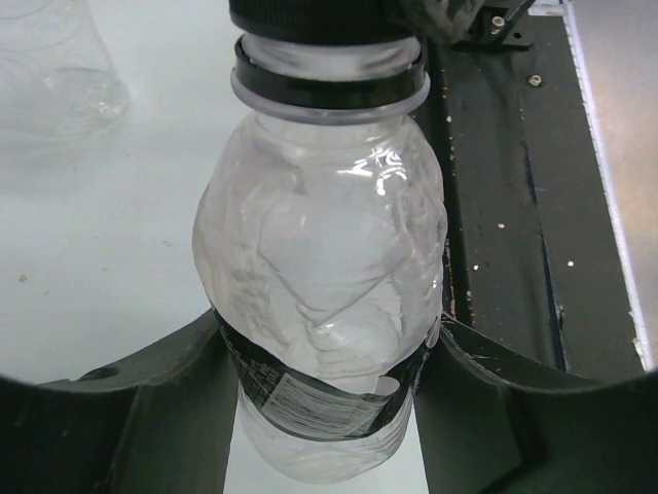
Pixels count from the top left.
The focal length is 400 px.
Input: What is the distance between the camera and the spot at pixel [379, 224]? (in inches) Roughly is fine.
Output: about 3 inches
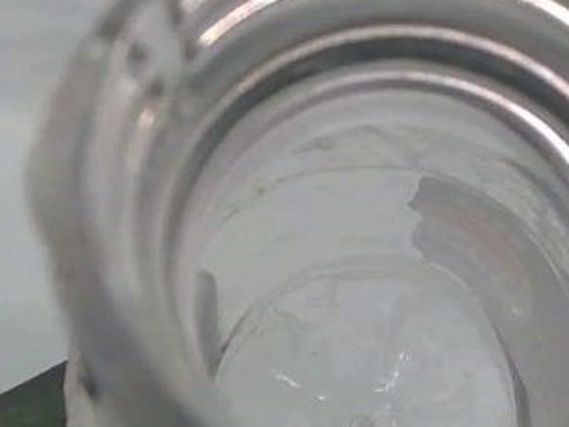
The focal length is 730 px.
Input: What is the distance between the camera and the spot at pixel [19, 102]? (in inches) Roughly is fine.
Output: about 13 inches
